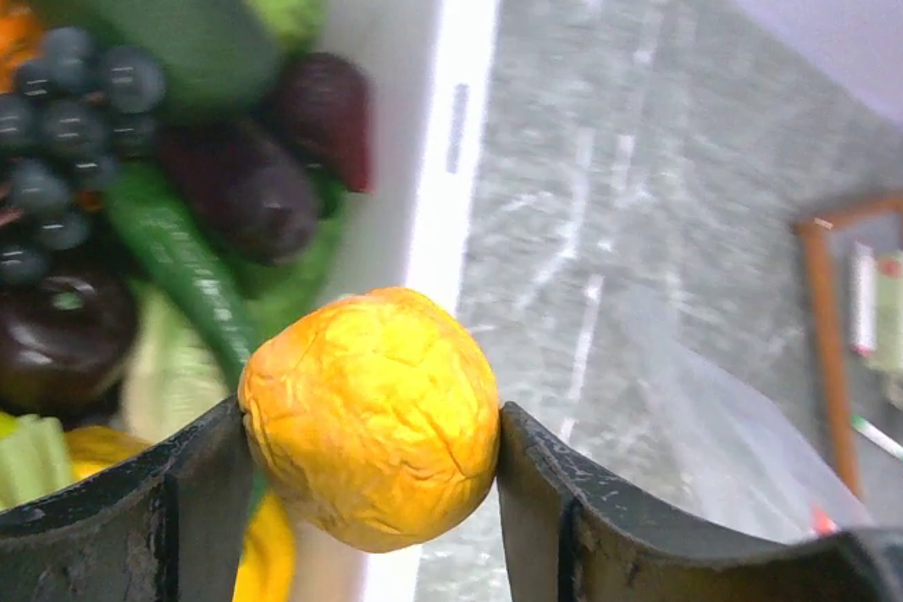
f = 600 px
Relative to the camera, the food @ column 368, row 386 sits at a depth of 4.5 in.
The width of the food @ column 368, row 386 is 2.0 in.
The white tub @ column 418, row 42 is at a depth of 9.6 in.
